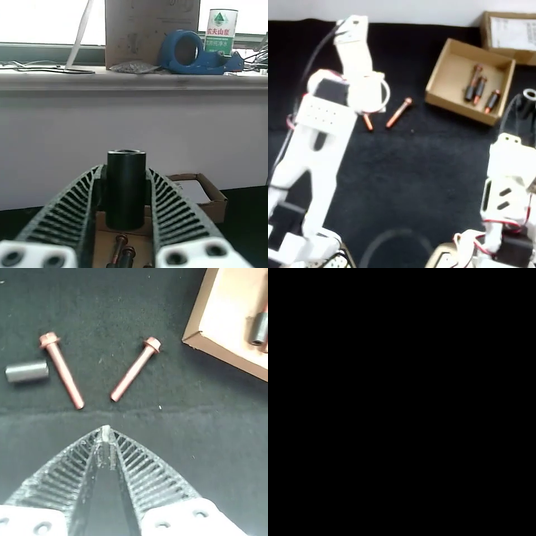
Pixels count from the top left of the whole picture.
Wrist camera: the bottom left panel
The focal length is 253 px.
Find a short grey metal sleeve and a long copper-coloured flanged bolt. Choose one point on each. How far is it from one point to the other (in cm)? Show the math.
Short grey metal sleeve: at (27, 372), depth ≈ 21.7 cm
Long copper-coloured flanged bolt: at (62, 370), depth ≈ 22.1 cm
Difference across the image ≈ 2.8 cm
Depth difference = 22.1 - 21.7 = 0.4 cm
Straight-line distance = √(difference across the image² + depth difference²) = √(2.8² + 0.4²) = 2.8 cm
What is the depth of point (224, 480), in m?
0.27
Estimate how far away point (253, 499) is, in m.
0.27
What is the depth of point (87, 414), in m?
0.23
